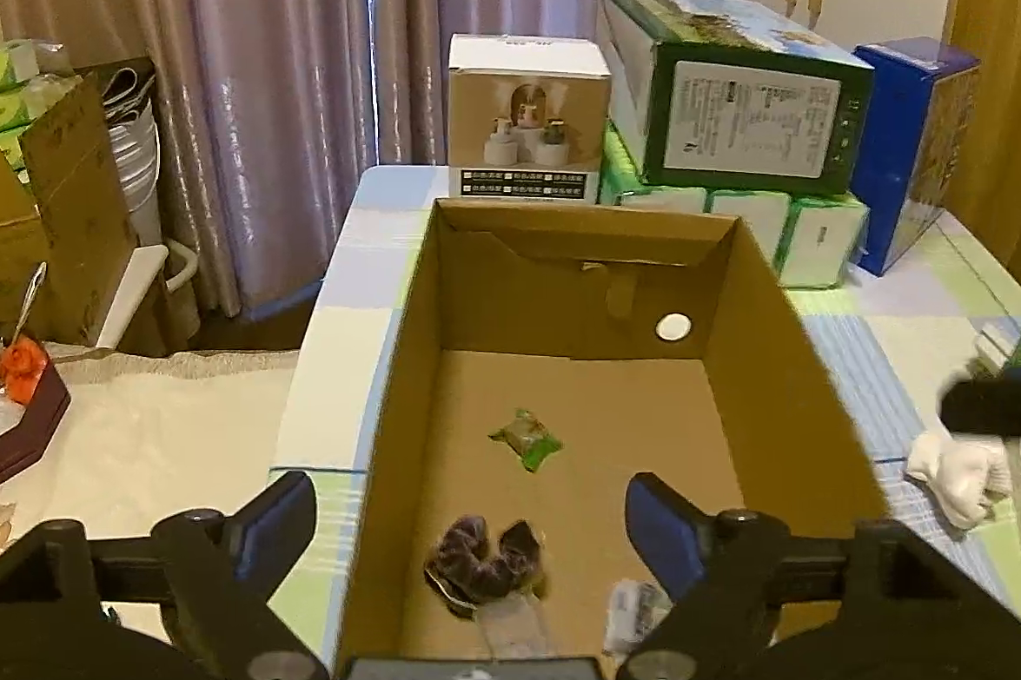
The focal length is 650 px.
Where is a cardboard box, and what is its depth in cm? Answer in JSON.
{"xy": [535, 309], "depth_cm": 47.1}
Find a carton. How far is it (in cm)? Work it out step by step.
Location: (526, 101)
Endpoints: (449, 113), (604, 122)
Apparent span = sqrt((604 - 449)^2 + (122 - 113)^2) = 155 px
True span: about 13.0 cm
Depth = focal length * true span / apparent span = 650 * 13.0 / 155 = 54.5 cm
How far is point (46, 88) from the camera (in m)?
0.98
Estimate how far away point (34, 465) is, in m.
0.73
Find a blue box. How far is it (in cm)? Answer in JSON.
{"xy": [926, 82], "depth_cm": 46.7}
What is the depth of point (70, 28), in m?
1.34
